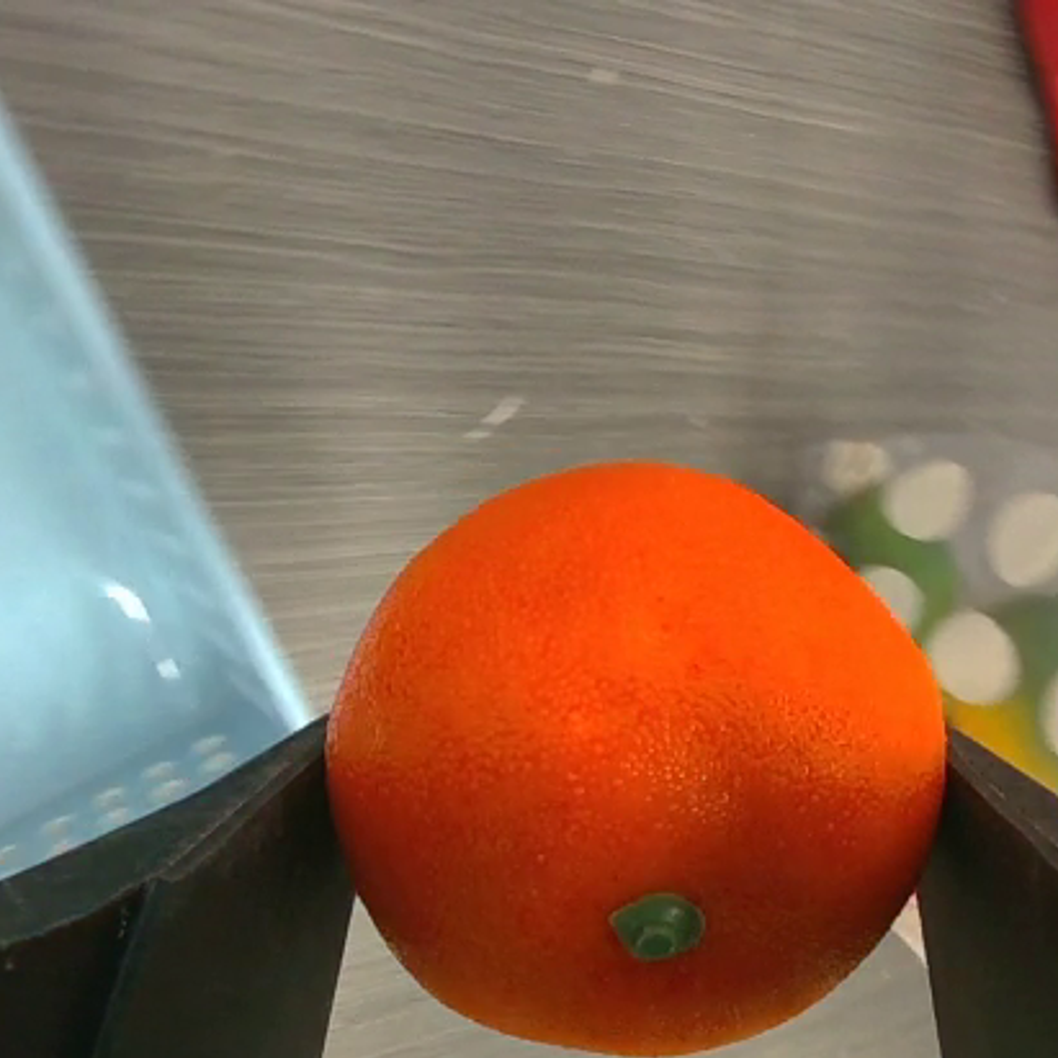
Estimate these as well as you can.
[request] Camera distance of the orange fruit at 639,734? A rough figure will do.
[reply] 10 cm
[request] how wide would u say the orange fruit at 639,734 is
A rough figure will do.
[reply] 7 cm
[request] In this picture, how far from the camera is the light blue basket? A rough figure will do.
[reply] 29 cm
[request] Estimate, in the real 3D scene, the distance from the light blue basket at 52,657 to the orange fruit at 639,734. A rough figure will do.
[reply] 25 cm
